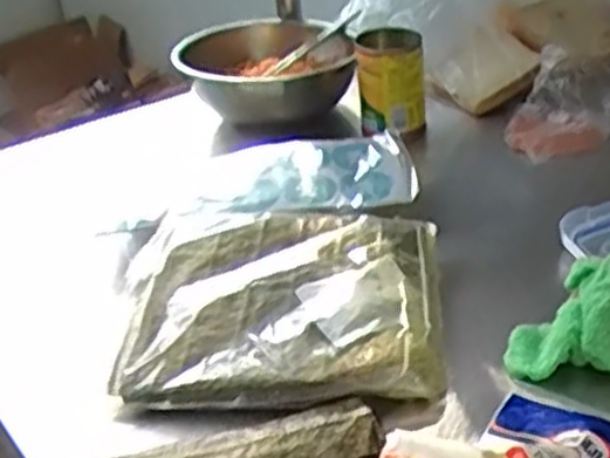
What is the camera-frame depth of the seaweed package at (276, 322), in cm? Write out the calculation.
Edges: (127, 316), (440, 305)
Actual size parallel to the image plane ≈ 23.8 cm
Size in the image = √((440 − 127)² + (316 − 305)²) = 313 px
Focal length ≈ 870 px
Distance from the camera = focal length × actual size ÷ size in the image = 870 × 23.8 ÷ 313 = 66.2 cm
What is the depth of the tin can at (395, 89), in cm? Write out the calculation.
Edges: (399, 27), (403, 137)
Actual size parallel to the image plane ≈ 12.1 cm
Size in the image = √((403 − 399)² + (137 − 27)²) = 110 px
Distance from the camera = focal length × actual size ÷ size in the image = 870 × 12.1 ÷ 110 = 95.7 cm
